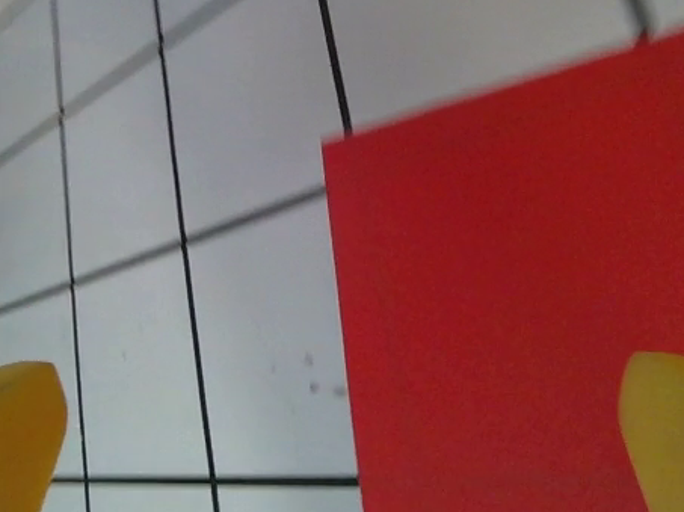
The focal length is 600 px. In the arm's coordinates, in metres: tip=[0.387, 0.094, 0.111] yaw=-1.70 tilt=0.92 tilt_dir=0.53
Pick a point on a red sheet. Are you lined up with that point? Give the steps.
Red sheet: at (568, 299)
Going straight down, the gripper lands at: (551, 347)
Gap right in the image ≈ 0.006 m
Gap up in the image ≈ 0.013 m
Image right, in the arm's axes = (cos(yaw), sin(yaw)) = (cos(-1.70), sin(-1.70)) = (-0.129, -0.992)
Image up, in the arm's axes = (-sin(yaw), cos(yaw)) = (0.992, -0.129)
Move = gap right × image right + gap up × image up = 0.006 × (-0.129, -0.992) + 0.013 × (0.992, -0.129) = (0.012, -0.008) m
New position = tip + move = (0.387, 0.094) + (0.012, -0.008) = (0.399, 0.086) m
Distance to move = √(0.012² + (-0.008)²) = 0.014 m
Lined up (within 0.02 m)? 0.014 < 0.02, so yes
